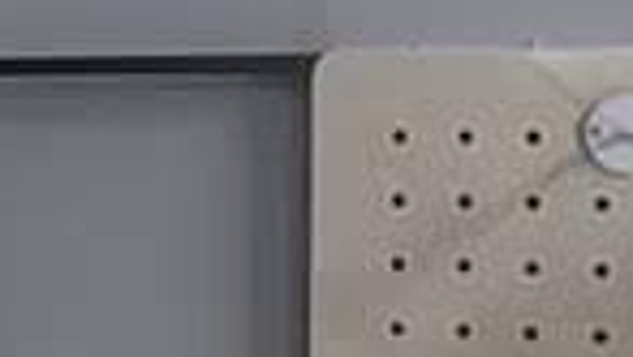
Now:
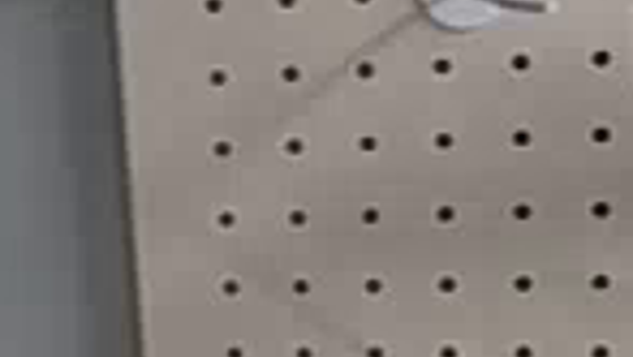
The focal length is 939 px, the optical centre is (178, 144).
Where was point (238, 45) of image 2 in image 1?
[419, 173]
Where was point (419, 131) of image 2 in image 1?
[579, 260]
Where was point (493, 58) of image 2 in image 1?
out of view
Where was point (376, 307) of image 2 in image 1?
out of view
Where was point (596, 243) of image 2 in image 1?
out of view
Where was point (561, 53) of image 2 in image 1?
out of view
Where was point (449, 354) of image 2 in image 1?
out of view
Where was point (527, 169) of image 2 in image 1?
out of view
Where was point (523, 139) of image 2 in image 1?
out of view
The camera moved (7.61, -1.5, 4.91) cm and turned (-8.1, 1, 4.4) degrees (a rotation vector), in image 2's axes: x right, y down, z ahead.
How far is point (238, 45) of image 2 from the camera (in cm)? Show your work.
Same point in image 1: (419, 173)
Lens distortion: small
Without the rotation = (419, 173) rotated by (8.1, -1, -4.4) degrees = (400, 22)
Parallax in x = 400 - 238 = 162 px
Pixels from centre = 400 - 178 = 222 px
Depth = (focal length × move right - pixels from centre × move ahead) / parallax = (939 × 7.61 - 222 × 4.91) / 162 = (7145.79 - 1090.02) / 162 = 6055.77 / 162 = 37.4 cm
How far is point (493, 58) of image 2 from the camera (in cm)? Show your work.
Same point in image 1: out of view, so can't triangulate
Depth by eye ≈ 35.4 cm
